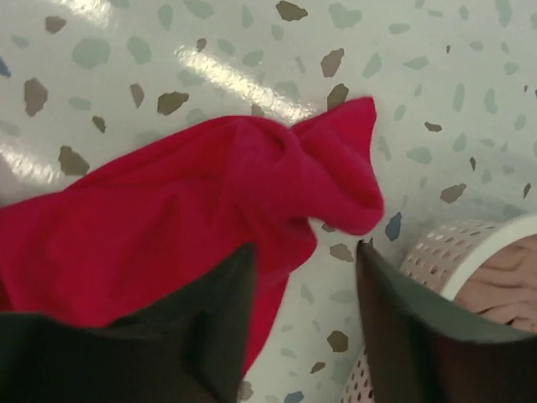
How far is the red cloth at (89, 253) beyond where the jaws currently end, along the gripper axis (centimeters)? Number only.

4.4

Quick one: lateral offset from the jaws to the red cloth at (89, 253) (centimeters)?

left: 13.3

